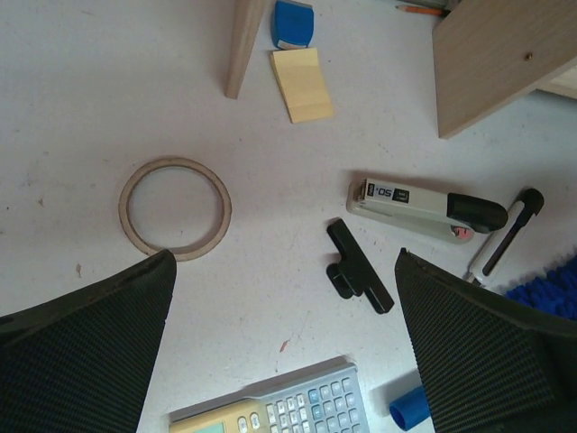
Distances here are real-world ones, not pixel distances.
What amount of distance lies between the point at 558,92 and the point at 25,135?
463 millimetres

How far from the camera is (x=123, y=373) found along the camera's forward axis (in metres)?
0.103

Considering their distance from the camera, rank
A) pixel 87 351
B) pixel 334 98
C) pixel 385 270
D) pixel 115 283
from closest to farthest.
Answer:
pixel 87 351
pixel 115 283
pixel 385 270
pixel 334 98

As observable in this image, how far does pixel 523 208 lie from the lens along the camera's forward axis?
0.412 meters

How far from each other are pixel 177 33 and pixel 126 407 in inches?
13.52

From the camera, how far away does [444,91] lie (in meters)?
0.413

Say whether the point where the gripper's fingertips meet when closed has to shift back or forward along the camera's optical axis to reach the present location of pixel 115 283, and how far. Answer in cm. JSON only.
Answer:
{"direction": "back", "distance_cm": 4.4}

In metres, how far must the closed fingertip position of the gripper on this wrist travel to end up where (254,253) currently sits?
0.177

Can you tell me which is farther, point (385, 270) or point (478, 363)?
point (385, 270)

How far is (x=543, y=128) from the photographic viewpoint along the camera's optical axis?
0.469 m

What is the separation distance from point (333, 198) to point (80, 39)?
0.277 meters

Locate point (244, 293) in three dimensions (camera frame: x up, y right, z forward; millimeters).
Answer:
(-68, -39, 313)

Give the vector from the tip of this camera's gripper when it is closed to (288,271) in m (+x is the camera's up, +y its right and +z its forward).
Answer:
(-0.034, 0.001, 0.179)

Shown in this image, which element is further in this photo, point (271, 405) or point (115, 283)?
point (271, 405)

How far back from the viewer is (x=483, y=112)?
13.94 inches

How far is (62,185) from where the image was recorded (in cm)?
28.9

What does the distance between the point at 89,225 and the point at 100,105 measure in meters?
0.107

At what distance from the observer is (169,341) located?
28.9cm

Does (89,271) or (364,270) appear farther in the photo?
(364,270)

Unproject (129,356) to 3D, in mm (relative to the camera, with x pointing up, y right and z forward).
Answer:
(-43, -48, 106)

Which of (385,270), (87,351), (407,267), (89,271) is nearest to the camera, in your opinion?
(87,351)

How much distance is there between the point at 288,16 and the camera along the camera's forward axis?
14.33 inches

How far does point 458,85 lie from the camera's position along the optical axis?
0.391 metres

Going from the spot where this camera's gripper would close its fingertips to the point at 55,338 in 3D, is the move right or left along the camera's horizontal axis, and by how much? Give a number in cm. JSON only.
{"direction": "left", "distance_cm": 4.6}

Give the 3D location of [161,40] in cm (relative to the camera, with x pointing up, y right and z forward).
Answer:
(17.0, -12.3, 34.0)

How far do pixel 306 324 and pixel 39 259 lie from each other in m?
0.227

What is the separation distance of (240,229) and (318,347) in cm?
12.9
